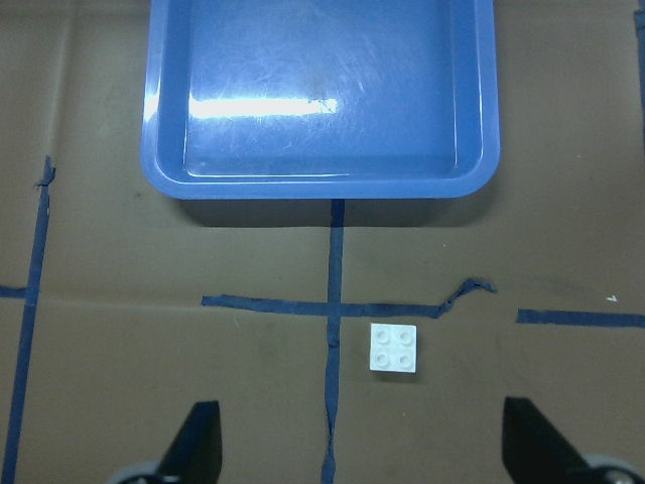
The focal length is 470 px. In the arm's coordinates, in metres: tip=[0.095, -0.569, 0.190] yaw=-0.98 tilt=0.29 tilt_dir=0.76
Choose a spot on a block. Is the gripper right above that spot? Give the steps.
Block: at (393, 347)
Going straight down, the gripper lands at: (355, 370)
Gap right in the image ~ 0.027 m
Gap up in the image ~ 0.017 m
Image right, in the arm's axes = (cos(yaw), sin(yaw)) = (cos(-0.98), sin(-0.98)) = (0.557, -0.830)
Image up, in the arm's axes = (-sin(yaw), cos(yaw)) = (0.830, 0.557)
Move = gap right * image right + gap up * image up = 0.027 * (0.557, -0.830) + 0.017 * (0.830, 0.557) = (0.029, -0.013) m
Goal = tip + move = (0.095, -0.569) + (0.029, -0.013) = (0.124, -0.582) m
Length of the move = sqrt(0.029**2 + (-0.013)**2) = 0.032 m
Lined up (within 0.02 m)? 0.032 >= 0.02, so no
